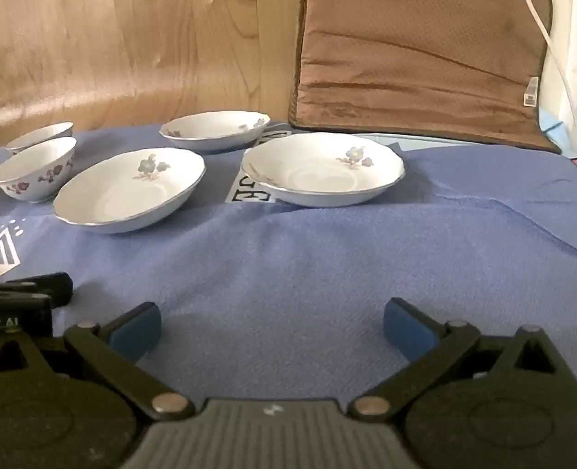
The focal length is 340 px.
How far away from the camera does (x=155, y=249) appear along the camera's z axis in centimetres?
19.3

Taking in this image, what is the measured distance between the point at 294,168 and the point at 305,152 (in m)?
0.02

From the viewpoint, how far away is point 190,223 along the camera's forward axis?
0.21 metres

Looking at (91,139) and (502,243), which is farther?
(91,139)

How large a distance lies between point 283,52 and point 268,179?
0.26 metres

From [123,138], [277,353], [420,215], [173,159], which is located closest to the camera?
[277,353]

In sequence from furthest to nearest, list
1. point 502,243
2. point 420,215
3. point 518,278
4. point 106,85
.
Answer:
1. point 106,85
2. point 420,215
3. point 502,243
4. point 518,278

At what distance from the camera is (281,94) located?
0.43 metres

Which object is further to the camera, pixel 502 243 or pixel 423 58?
pixel 423 58

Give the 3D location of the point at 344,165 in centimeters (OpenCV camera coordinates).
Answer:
(4.6, -5.5, 26.7)

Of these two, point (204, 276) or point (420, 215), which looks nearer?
point (204, 276)

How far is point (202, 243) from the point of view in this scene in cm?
19.8

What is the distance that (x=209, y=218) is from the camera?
0.716 ft

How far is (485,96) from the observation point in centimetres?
40.3

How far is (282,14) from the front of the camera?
379 mm

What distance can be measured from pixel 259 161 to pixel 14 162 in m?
0.25

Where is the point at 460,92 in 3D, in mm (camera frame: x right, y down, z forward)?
(245, -196, 403)

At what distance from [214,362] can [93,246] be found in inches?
4.84

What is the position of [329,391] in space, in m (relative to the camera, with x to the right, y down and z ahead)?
(0.017, 0.062, 0.123)

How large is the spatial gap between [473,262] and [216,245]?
15.2 centimetres

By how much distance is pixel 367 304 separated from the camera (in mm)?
160

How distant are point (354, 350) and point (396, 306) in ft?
0.11

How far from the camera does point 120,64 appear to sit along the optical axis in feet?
1.37
